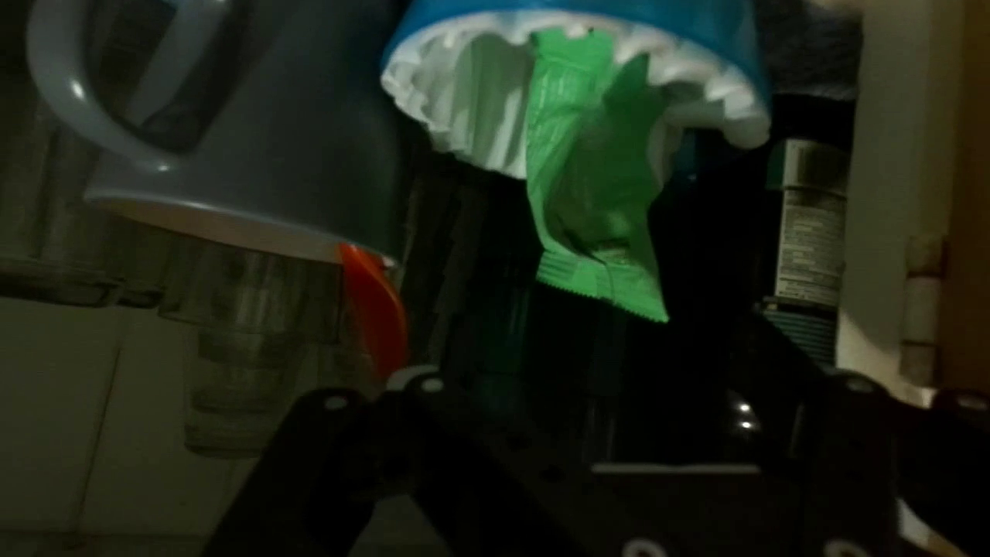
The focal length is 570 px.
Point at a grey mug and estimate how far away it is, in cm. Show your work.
Position in the image: (252, 161)
Edge pixels: (76, 130), (399, 130)
Span in the image = 399 - 76 = 323 px
Real span: about 8.6 cm
Distance from the camera = focal length * real span / span in the image = 570 * 8.6 / 323 = 15.2 cm
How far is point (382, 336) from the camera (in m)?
0.225
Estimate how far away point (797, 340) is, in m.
0.218
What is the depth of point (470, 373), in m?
0.395
